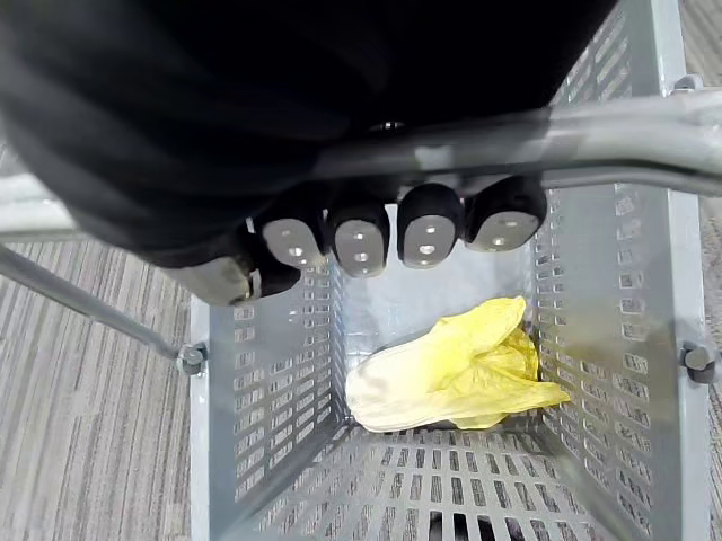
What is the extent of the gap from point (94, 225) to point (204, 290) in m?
0.032

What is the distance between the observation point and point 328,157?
0.235 feet

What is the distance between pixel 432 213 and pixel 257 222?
0.040m

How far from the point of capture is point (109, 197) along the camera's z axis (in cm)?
5.4

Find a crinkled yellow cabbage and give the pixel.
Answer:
(451, 366)

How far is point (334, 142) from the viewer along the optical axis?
0.070m

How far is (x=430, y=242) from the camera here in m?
0.084

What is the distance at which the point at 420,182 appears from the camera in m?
0.075

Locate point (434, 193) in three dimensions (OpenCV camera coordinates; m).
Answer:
(0.018, -0.020, 0.076)

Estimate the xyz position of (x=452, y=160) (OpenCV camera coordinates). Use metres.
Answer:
(0.020, -0.024, 0.067)

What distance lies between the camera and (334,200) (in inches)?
3.21

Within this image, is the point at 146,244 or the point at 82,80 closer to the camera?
the point at 82,80

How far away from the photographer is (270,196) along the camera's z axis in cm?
6.9

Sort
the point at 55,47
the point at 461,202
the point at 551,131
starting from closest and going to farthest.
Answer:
the point at 55,47 < the point at 551,131 < the point at 461,202

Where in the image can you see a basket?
(265,371)

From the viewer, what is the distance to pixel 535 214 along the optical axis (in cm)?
7.4

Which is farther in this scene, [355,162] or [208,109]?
[355,162]

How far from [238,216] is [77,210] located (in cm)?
2.6
